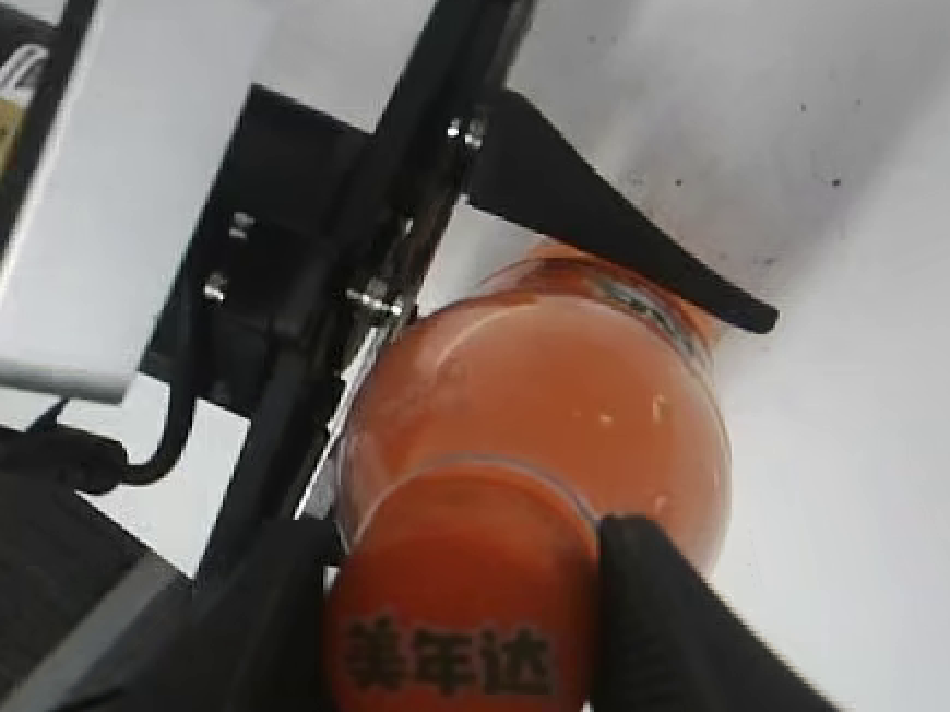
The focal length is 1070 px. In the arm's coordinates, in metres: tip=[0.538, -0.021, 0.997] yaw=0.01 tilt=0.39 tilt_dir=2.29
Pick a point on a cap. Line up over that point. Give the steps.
Cap: at (461, 647)
Going straight down, the gripper lands at: (466, 599)
Error right in the picture ≈ 0.004 m
Error up in the picture ≈ 0.001 m
Picture right, in the arm's axes = (cos(yaw), sin(yaw)) = (cos(0.01), sin(0.01)) = (1.000, 0.010)
Picture up, in the arm's axes = (-sin(yaw), cos(yaw)) = (-0.010, 1.000)
Move = error right · picture right + error up · picture up = 0.004 · (1.000, 0.010) + 0.001 · (-0.010, 1.000) = (0.004, 0.001) m
Goal = tip + move = (0.538, -0.021) + (0.004, 0.001) = (0.542, -0.020) m
Length of the move = √(0.004² + 0.001²) = 0.004 m
Lined up already (within 0.02 m)? 0.004 < 0.02, so yes
